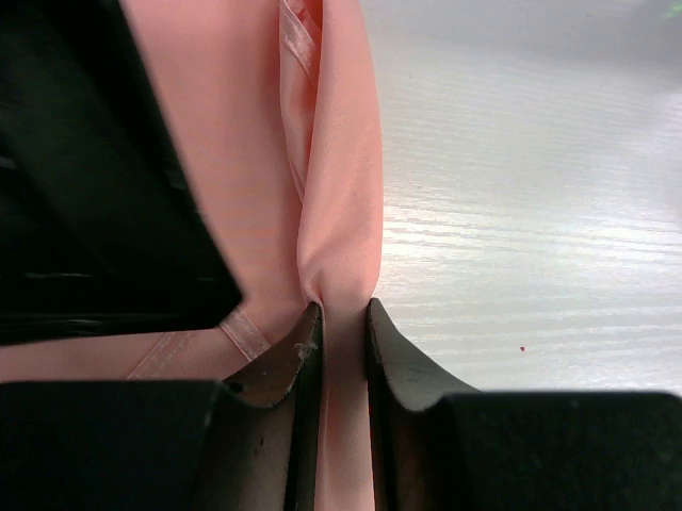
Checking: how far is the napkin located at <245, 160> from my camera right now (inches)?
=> ~6.0 inches
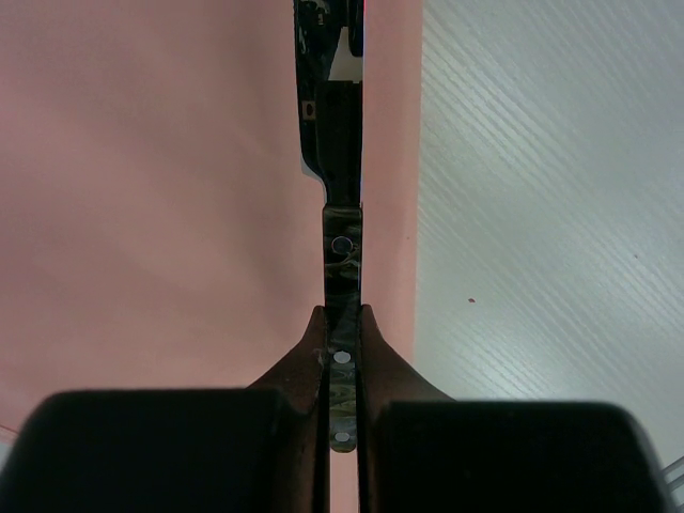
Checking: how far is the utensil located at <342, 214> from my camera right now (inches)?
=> ~4.3 inches
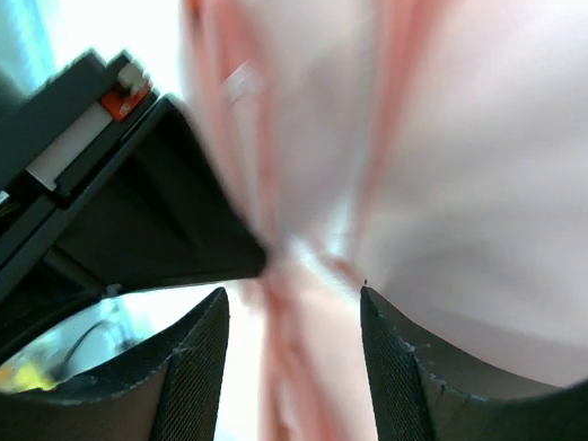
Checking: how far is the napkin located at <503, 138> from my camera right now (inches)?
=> ~4.3 inches
